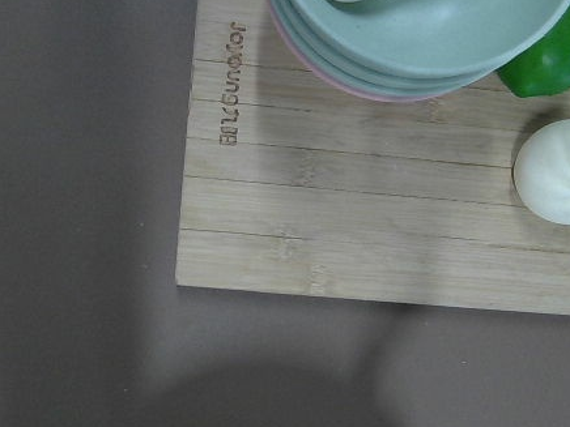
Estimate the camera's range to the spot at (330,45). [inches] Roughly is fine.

Roughly 10 inches from the viewpoint.

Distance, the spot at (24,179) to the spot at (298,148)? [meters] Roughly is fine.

Roughly 0.16 meters in a straight line.

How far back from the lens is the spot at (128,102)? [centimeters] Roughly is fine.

It's roughly 36 centimeters from the lens.

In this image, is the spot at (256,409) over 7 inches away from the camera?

Yes

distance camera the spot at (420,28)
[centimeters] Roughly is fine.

29 centimeters.

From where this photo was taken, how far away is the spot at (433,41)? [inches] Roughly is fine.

11 inches from the camera.

